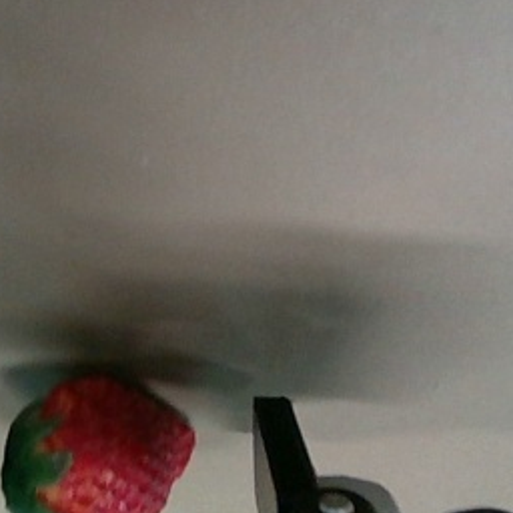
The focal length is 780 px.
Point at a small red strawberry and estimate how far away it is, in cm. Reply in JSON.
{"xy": [99, 449], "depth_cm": 14.1}
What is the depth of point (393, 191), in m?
0.12
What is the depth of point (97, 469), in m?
0.14
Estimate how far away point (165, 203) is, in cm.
12.7
